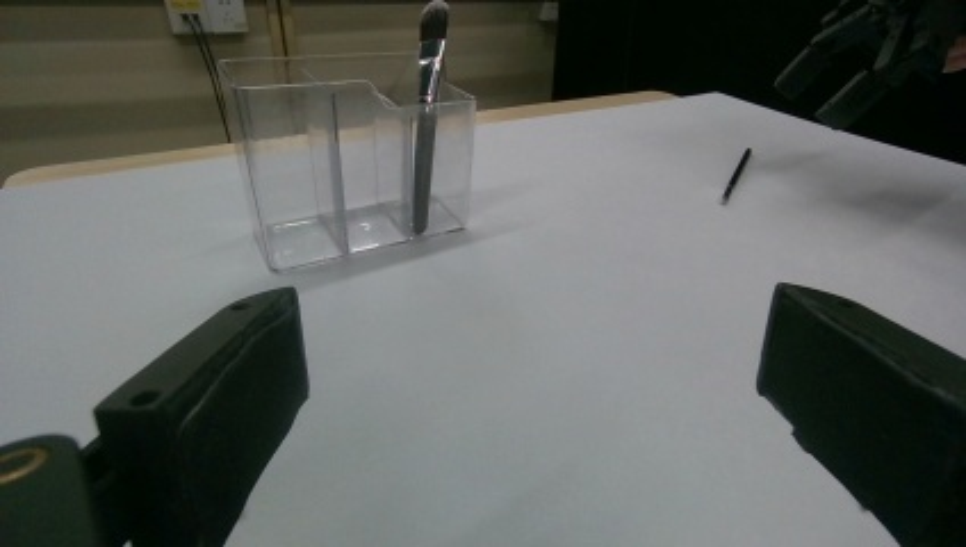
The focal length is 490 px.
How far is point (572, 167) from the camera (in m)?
0.43
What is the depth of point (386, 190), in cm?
27.8
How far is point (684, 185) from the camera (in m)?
0.41
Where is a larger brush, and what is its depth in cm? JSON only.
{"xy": [434, 21], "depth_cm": 30.0}
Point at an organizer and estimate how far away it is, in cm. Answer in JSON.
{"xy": [326, 115], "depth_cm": 23.9}
